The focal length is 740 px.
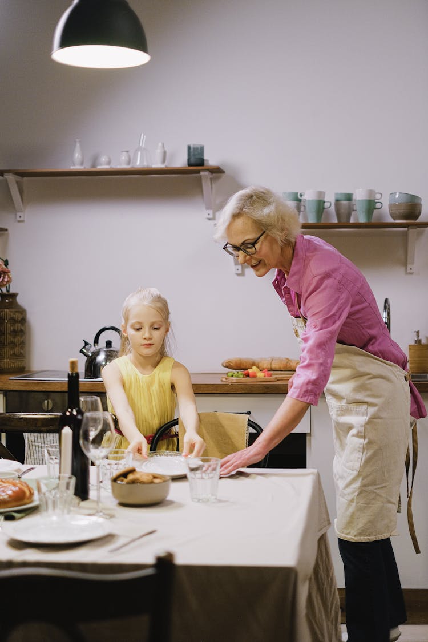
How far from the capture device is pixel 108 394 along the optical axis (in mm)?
2346

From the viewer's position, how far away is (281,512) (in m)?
1.49

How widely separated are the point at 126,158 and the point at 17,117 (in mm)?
658

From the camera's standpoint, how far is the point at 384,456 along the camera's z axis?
2061 millimetres

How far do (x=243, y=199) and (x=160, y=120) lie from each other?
1.69m

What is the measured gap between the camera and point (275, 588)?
1.16m

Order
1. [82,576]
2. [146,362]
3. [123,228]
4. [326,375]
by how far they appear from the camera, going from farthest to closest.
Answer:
[123,228]
[146,362]
[326,375]
[82,576]

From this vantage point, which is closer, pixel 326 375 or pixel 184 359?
pixel 326 375

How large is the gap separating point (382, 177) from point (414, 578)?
176 centimetres

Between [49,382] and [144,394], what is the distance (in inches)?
33.8

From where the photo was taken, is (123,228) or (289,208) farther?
(123,228)

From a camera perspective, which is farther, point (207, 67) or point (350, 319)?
point (207, 67)

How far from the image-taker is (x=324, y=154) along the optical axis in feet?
11.3

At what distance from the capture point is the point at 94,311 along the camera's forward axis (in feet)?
11.7

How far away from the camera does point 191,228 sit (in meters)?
3.52

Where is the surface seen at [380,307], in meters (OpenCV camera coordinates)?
(0.77, -0.06, 3.42)

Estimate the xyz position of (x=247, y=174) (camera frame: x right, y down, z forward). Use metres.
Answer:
(0.16, -0.69, 3.47)

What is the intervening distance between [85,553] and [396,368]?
1174 mm

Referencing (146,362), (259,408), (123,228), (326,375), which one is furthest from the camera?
(123,228)

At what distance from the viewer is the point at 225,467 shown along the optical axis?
1807 mm

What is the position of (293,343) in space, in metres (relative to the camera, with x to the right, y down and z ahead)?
(0.37, 0.11, 3.45)

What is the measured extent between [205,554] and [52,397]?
6.56 ft

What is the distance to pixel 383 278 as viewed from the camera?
135 inches
